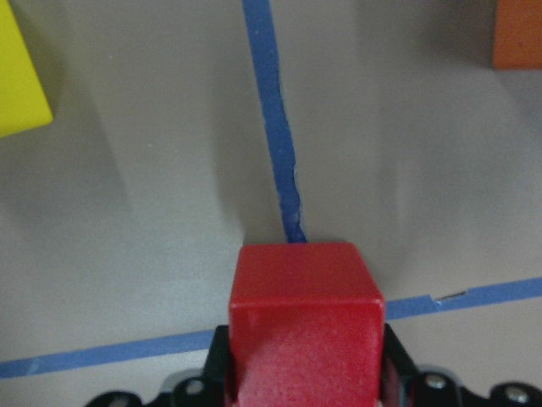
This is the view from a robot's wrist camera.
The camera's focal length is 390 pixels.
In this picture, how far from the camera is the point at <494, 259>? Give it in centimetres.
17.0

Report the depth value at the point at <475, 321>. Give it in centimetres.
18.0

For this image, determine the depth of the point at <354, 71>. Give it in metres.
0.149

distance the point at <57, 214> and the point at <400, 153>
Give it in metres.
0.146

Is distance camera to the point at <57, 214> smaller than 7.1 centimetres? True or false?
false

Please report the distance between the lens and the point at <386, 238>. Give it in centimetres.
16.9

